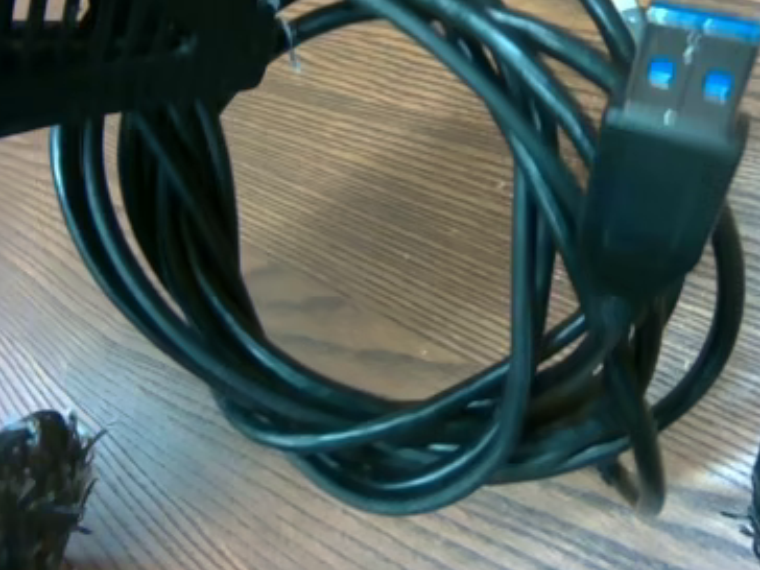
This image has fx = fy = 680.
Estimate depth: the black plug @ (673, 122).
A) 13.7 centimeters B) 4.3 centimeters C) 7.7 centimeters D) 24.5 centimeters
Answer: C
What width must the gripper clear to close on the black plug @ (673, 122)?
A) 3.2 centimeters B) 6.5 centimeters C) 13.4 centimeters D) 1.5 centimeters
Answer: D
